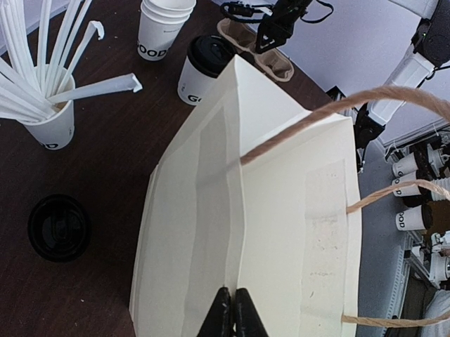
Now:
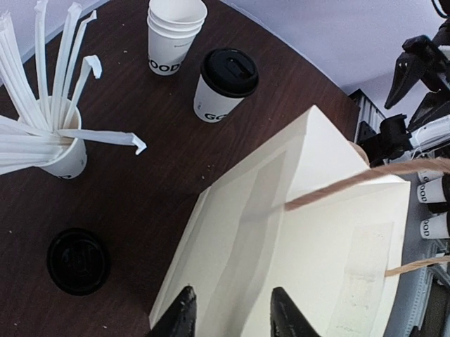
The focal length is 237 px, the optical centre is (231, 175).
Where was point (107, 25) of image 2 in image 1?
[100, 12]
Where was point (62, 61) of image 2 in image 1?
[65, 30]
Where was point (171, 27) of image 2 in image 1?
[163, 13]
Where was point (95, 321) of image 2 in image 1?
[72, 294]
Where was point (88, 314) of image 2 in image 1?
[65, 287]
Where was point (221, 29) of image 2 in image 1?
[207, 23]
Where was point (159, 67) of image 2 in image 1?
[148, 51]
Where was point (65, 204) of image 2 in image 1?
[49, 174]
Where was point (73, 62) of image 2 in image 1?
[76, 29]
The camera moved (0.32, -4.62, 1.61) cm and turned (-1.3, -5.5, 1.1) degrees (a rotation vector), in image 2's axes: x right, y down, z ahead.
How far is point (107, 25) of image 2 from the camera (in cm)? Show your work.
Match in image 1: (100, 12)
Lens distortion: too large to triangulate
Estimated depth ≈ 38.6 cm
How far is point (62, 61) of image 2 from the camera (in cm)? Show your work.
Match in image 1: (65, 30)
Lens distortion: too large to triangulate
Estimated depth ≈ 18.2 cm
